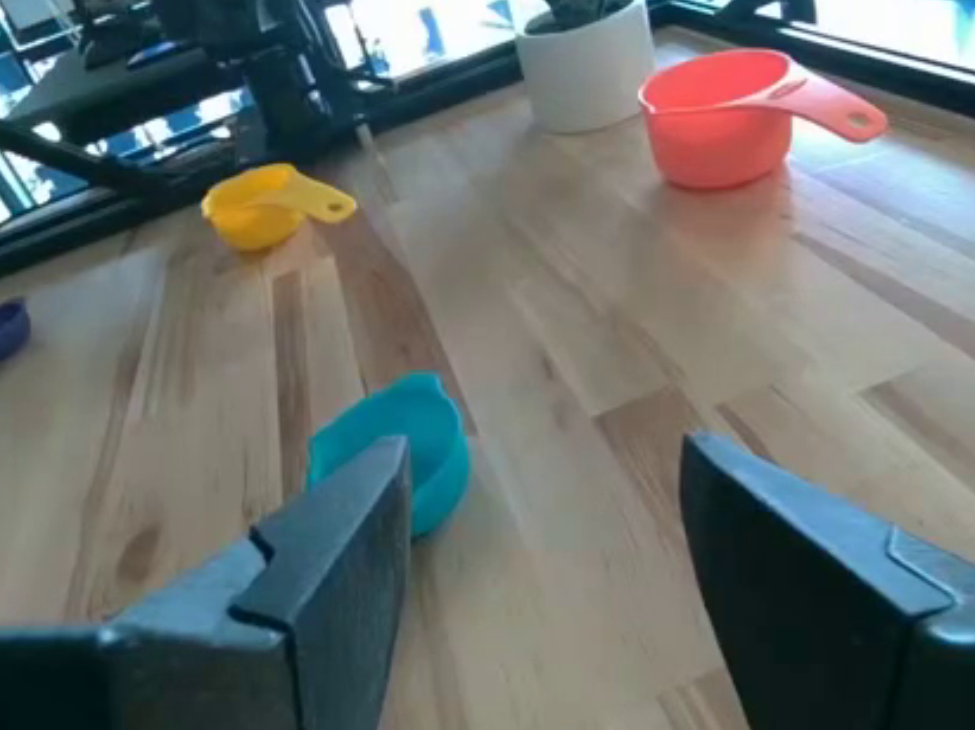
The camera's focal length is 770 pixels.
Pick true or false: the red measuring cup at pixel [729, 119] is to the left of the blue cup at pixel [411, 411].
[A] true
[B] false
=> B
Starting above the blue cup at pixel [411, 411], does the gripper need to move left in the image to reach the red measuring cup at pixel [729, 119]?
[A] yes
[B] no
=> B
